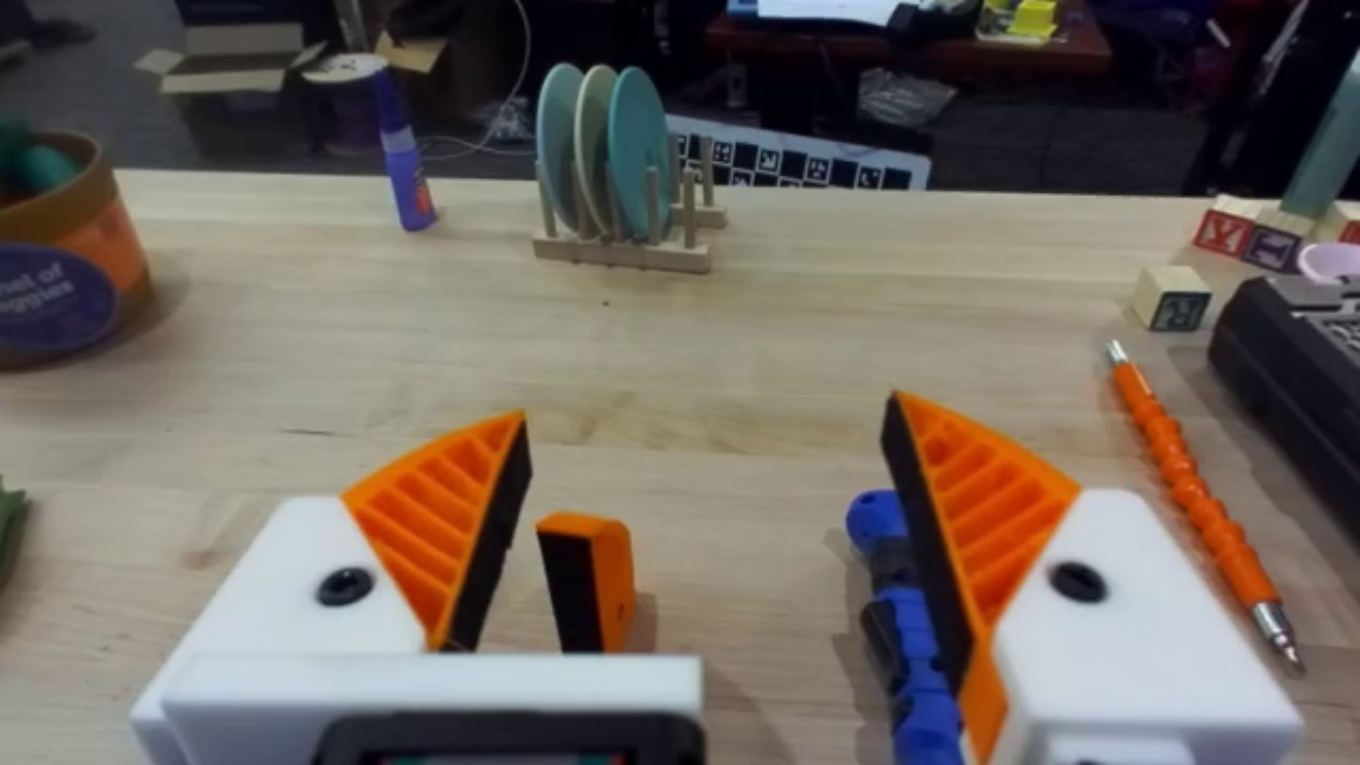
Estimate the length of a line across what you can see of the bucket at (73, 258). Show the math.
Physical span ≈ 14.0 cm
Opposite edges: (76, 134), (76, 349)
Apparent span = 349 − 134 = 215 px
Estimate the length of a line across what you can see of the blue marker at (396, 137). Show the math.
Physical span ≈ 11.5 cm
Opposite edges: (379, 70), (420, 228)
Apparent span = √((420 − 379)² + (228 − 70)²) = 163 px
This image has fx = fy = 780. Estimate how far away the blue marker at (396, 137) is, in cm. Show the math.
Depth = focal length × physical span ÷ apparent span = 780 × 11.5 ÷ 163 = 55.0 cm
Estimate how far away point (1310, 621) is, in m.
0.323
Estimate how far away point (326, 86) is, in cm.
287.5
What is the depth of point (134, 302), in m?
0.501
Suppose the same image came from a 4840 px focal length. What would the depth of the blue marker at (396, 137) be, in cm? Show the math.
Depth = focal length × physical span ÷ apparent span = 4840 × 11.5 ÷ 163 = 341.5 cm
